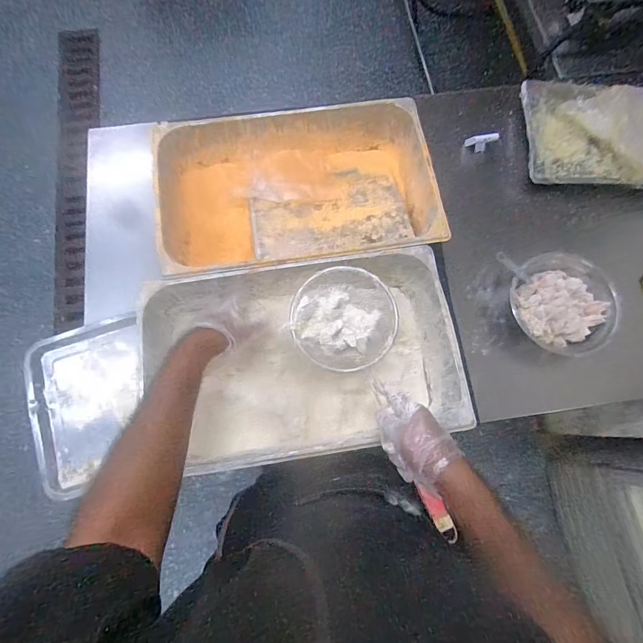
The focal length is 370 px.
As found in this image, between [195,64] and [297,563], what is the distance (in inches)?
89.70

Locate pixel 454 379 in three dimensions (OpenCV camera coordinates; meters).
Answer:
(0.221, 0.097, 0.621)

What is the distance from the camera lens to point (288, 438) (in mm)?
678

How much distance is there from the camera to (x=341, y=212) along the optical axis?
31.12 inches

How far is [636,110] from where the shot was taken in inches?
35.55

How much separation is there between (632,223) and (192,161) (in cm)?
106.7

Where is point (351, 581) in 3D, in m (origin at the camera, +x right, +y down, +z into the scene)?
(0.033, 0.289, 0.414)

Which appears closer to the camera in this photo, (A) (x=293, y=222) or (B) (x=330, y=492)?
(B) (x=330, y=492)

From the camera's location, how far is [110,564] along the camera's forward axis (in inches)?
12.67

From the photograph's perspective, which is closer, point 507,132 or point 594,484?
point 507,132

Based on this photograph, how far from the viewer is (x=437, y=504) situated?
18.99 inches

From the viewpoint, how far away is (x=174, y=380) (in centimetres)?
48.0

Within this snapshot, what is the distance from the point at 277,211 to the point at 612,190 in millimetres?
826

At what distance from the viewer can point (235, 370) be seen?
2.342ft

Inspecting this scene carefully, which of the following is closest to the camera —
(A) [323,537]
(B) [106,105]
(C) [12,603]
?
(C) [12,603]

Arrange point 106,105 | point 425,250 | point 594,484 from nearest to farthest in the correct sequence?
point 425,250 < point 594,484 < point 106,105

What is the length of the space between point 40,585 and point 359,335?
46.5 cm

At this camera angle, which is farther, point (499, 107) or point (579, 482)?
point (579, 482)

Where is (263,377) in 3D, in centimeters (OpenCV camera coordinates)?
(-11.0, 10.7, 70.7)

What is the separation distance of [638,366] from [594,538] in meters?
0.633

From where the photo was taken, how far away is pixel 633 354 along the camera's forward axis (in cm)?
110.8

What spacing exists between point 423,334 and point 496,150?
54.5cm

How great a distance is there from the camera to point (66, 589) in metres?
0.282
